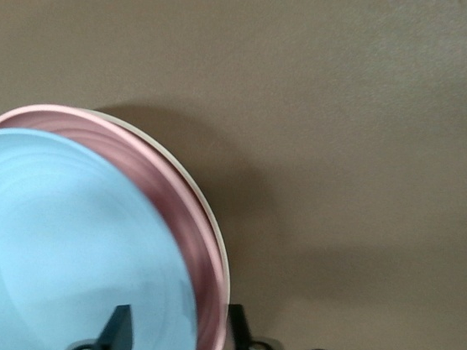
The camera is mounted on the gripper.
teleop check: sideways distance from claw to the pink plate near <146, 164>?
Answer: Left: 0.6 inches.
How much lateral travel brings the tool tip in line with the blue plate near <45, 239>?
1) left: 3.3 inches
2) right: 3.3 inches
Answer: 1)
How far is the pink plate near <146, 164> from where the picture was taken?
1) 6.1 inches
2) 12.6 inches
Answer: 1)
Vertical offset of the pink plate near <146, 164> w.r.t. gripper axis, end-effector frame.
1) down: 3.1 inches
2) up: 3.1 inches
Answer: 2)
